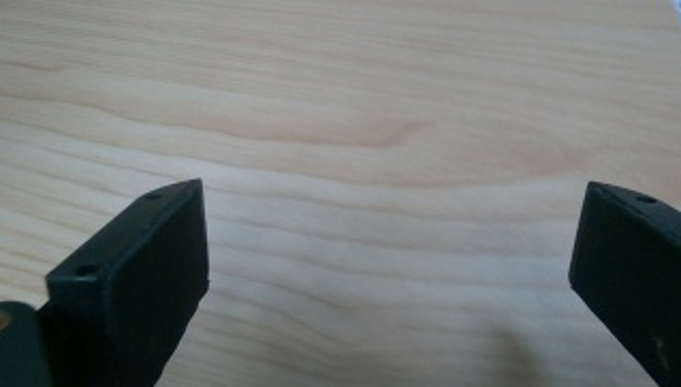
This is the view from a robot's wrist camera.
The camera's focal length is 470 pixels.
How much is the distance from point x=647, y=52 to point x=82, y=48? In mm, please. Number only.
215
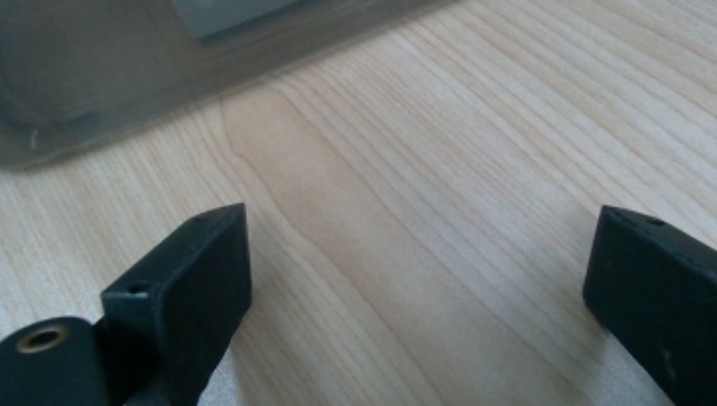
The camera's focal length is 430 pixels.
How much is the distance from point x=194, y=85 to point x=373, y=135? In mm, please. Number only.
57
